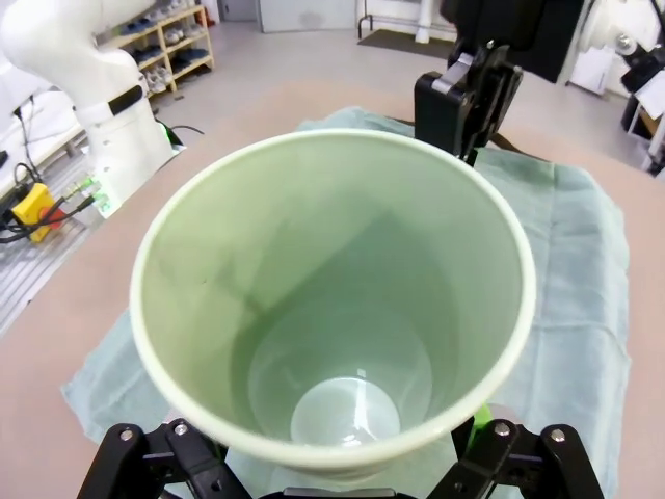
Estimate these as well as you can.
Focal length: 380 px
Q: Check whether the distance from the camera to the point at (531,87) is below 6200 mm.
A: yes
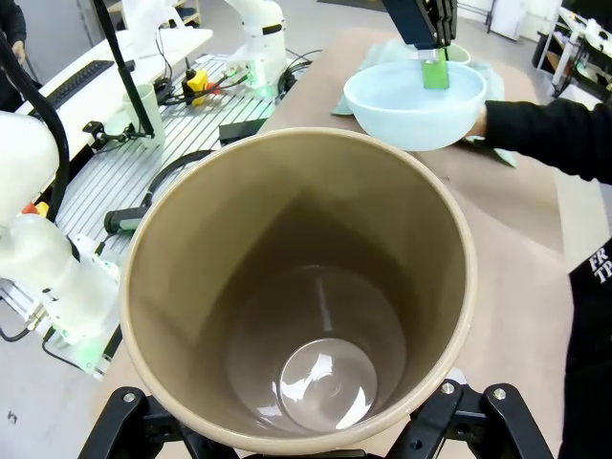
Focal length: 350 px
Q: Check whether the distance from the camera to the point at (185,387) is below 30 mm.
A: no
